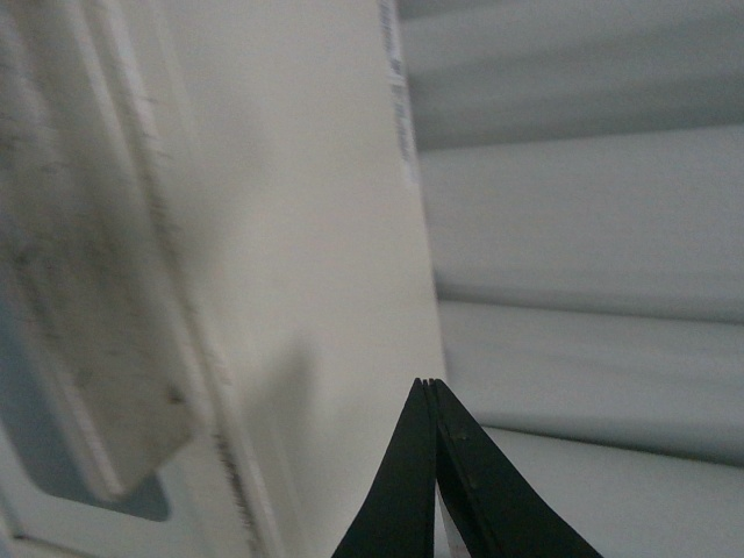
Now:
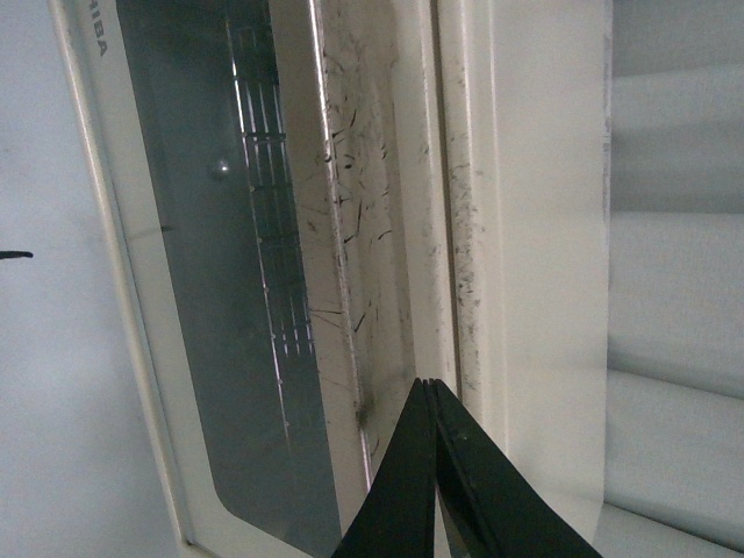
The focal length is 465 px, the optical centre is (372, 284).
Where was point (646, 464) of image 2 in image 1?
[486, 381]
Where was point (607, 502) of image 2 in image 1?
hidden
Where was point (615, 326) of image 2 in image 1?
[443, 259]
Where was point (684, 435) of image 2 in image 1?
[510, 349]
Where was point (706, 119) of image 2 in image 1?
[488, 56]
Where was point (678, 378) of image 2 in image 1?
[500, 300]
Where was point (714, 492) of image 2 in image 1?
[538, 394]
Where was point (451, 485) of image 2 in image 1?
on the gripper
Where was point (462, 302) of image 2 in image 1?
[174, 229]
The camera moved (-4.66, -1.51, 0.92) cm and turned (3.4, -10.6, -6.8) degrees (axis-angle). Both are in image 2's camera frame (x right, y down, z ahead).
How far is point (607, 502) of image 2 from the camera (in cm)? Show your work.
Match in image 1: hidden, so can't triangulate
Estimated depth ≈ 31.8 cm
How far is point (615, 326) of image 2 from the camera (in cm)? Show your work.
Match in image 1: (443, 259)
Lens distortion: small
With the camera's turn undone = (443, 259) rotated by (-3.4, 10.6, 6.8) degrees = (535, 300)
Parallax in x = 535 − 615 = -80 px
Pixels from centre = 535 − 372 = 163 px
Depth = (focal length × move right − pixels from centre × move ahead) / parallax = (465 × (-4.66) − 163 × 0.92) / (-80) = (-2166.9 − 149.96) / (-80) = -2316.86 / (-80) = 29.0 cm
